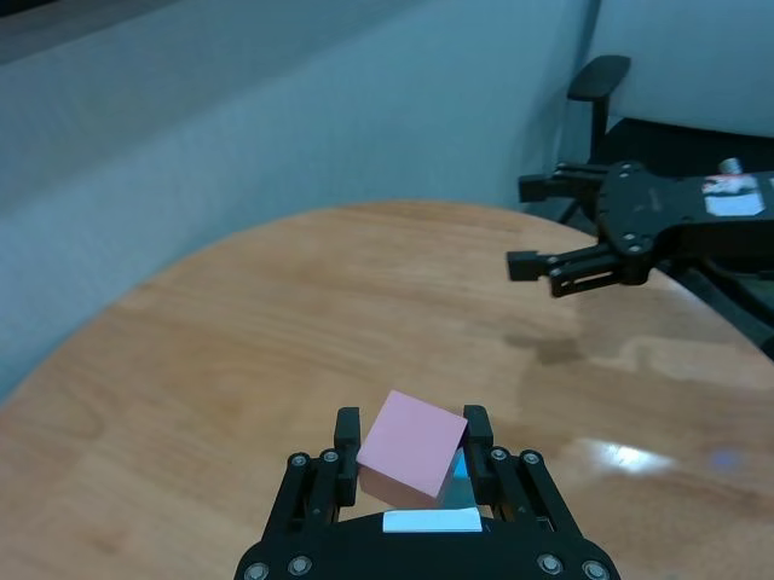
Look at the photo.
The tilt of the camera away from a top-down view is 46°.
